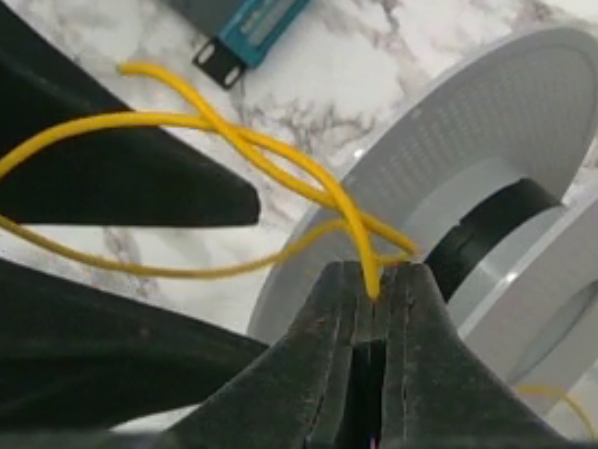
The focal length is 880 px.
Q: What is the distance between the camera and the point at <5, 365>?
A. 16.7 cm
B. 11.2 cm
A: A
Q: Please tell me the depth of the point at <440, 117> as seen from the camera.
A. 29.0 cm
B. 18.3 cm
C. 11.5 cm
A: A
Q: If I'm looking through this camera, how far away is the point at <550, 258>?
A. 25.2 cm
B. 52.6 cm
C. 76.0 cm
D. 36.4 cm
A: A
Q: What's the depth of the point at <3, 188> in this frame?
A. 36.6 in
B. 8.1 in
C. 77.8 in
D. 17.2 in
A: B
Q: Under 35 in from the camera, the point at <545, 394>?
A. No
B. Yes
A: B
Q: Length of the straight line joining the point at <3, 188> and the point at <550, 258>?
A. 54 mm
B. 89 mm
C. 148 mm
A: C
